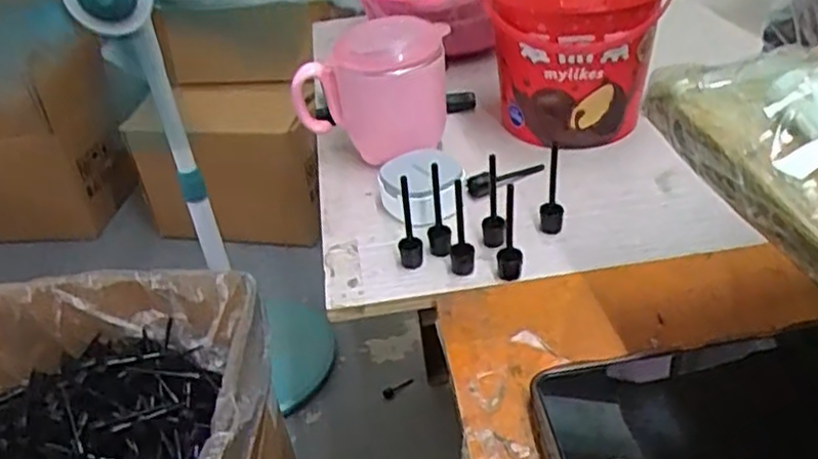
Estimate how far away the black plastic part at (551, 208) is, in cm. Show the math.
Edges: (554, 142), (553, 234)
Physical size ~ 5.8 cm
Size in pixels = sqrt((554 - 553)**2 + (234 - 142)**2) = 92 px
Focal length ~ 720 px
Depth = focal length * physical size / size in pixels = 720 * 5.8 / 92 = 45.4 cm
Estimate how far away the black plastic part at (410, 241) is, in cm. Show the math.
Edges: (404, 175), (412, 269)
Physical size ~ 5.8 cm
Size in pixels = sqrt((412 - 404)**2 + (269 - 175)**2) = 94 px
Depth = focal length * physical size / size in pixels = 720 * 5.8 / 94 = 44.4 cm
